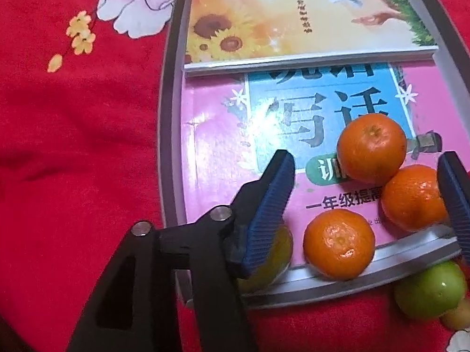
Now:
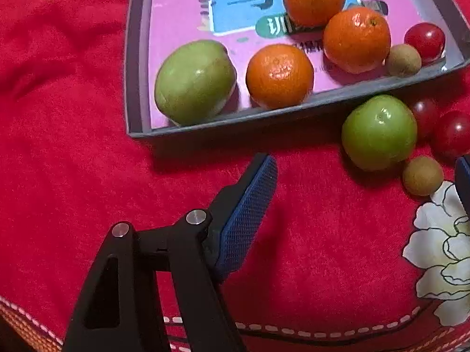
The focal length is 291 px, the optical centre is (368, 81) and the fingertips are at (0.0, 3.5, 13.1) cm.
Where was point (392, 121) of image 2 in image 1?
[449, 292]
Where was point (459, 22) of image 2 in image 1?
out of view
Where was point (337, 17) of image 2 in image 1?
[397, 178]
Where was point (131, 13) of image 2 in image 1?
[161, 137]
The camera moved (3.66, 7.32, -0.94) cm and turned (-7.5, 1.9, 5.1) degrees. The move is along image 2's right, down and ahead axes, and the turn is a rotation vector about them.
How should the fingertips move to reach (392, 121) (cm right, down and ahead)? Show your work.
Match in image 1: (449, 292)
Lens distortion: too large to triangulate
Estimated depth ≈ 14.8 cm
Right of the camera = (x − centre x) × depth / focal length = (392 − 368) × 14.8 / 291 = 1.2 cm
Down from the camera = (y − centre y) × depth / focal length = (121 − 81) × 14.8 / 291 = 2.0 cm
From the fingertips = (right, down, depth) − fingertips = (1.2, 2.0, 14.8) − (0.0, 3.5, 13.1) = (1.2, -1.5, 1.7) cm
Would closing now pinch that exact spot? no
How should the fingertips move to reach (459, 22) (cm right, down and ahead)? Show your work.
Match in image 1: out of view, so can't triangulate
Estimated depth ≈ 21.2 cm
Right of the camera ≈ 6.9 cm
Down from the camera ≈ -4.5 cm
From the fingertips = (right, down, depth) − fingertips = (6.9, -4.5, 21.2) − (0.0, 3.5, 13.1) = (6.9, -8.0, 8.1) cm
Would closing now pinch that exact spot? no
